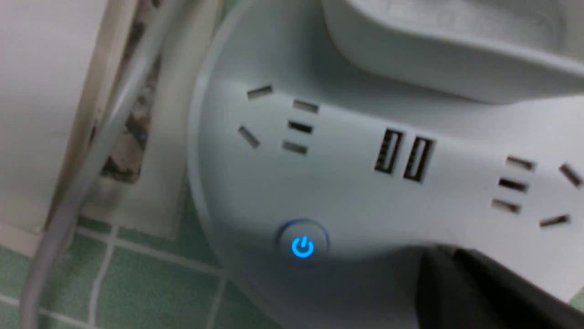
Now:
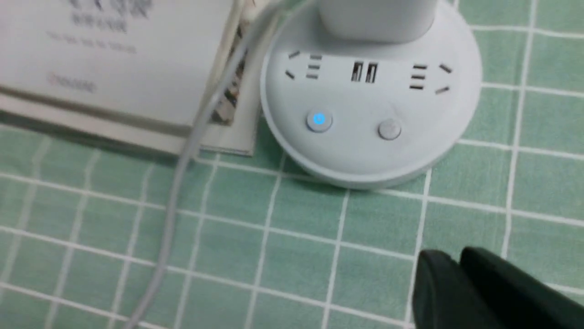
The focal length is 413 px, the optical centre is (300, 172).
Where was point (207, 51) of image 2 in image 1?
[66, 62]
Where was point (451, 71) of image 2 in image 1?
[579, 183]
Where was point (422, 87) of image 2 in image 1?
[518, 207]
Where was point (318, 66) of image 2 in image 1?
[310, 128]
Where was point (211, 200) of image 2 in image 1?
[106, 306]
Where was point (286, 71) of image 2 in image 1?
[241, 127]
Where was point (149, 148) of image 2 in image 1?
out of view
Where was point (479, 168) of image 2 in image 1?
hidden
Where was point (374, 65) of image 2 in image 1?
[426, 140]
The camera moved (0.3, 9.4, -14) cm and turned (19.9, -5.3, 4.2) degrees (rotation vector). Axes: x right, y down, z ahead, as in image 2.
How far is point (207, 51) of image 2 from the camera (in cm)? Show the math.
Same point in image 1: (66, 62)
Lens distortion: small
Without the rotation = (66, 62) rotated by (-19.9, 5.3, -4.2) degrees = (117, 224)
Shift in y = 224 - 51 = 173 px
Pixels from centre = 224 - 172 = 52 px
Depth = (focal length * move down - pixels from centre * move ahead) / shift = (413 * 9.4 - 52 * (-14)) / 173 = (3882.2 - (-728)) / 173 = 4610.2 / 173 = 26.6 cm
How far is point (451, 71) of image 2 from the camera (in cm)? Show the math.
Same point in image 1: (579, 183)
Lens distortion: small
Without the rotation = (579, 183) rotated by (-19.9, 5.3, -4.2) degrees = (666, 315)
Shift in y = 315 - 71 = 244 px
Pixels from centre = 315 - 172 = 143 px
Depth = (focal length * move down - pixels from centre * move ahead) / shift = (413 * 9.4 - 143 * (-14)) / 244 = (3882.2 - (-2002)) / 244 = 5884.2 / 244 = 24.1 cm
